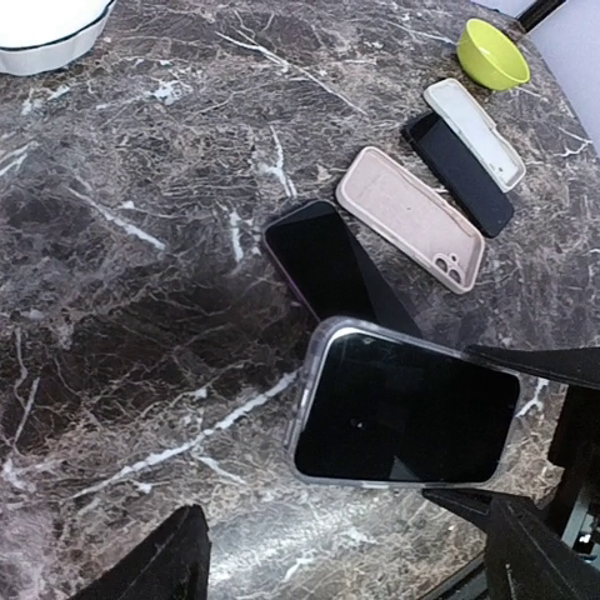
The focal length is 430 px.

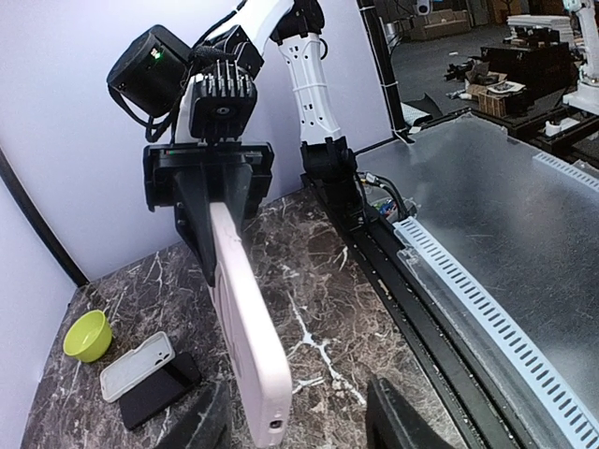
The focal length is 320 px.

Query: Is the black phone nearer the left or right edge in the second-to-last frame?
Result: right
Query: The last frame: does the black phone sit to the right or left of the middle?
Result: left
